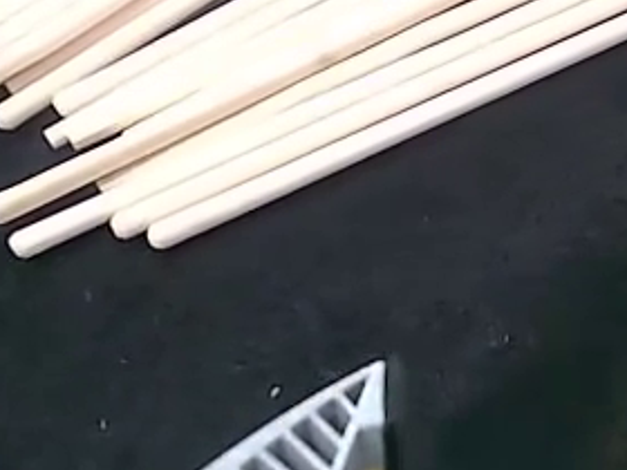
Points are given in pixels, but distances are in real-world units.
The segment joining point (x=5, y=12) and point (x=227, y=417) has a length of 10.3 cm.
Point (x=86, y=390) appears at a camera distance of 20.2 cm.
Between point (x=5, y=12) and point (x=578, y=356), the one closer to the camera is point (x=578, y=356).
